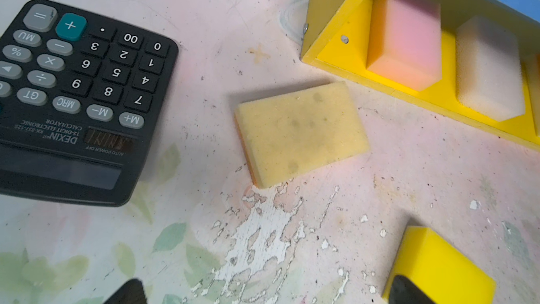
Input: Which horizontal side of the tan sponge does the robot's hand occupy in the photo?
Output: Left.
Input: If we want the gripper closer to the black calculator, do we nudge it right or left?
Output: Left.
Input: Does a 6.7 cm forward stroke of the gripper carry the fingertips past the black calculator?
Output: Nope.
